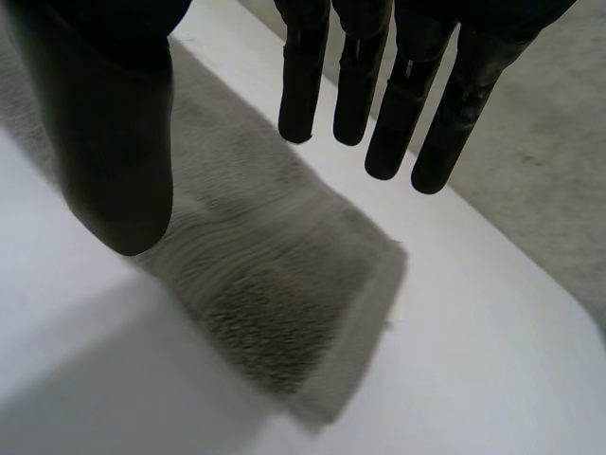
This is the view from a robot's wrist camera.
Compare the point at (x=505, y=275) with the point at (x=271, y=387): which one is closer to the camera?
the point at (x=271, y=387)
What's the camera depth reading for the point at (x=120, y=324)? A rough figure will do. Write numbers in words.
two hundred sixty-three millimetres
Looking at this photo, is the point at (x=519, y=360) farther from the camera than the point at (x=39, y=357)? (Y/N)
Y
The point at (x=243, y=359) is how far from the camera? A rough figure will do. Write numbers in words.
two hundred eighty-six millimetres
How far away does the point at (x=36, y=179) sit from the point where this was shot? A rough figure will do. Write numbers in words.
two hundred ninety millimetres
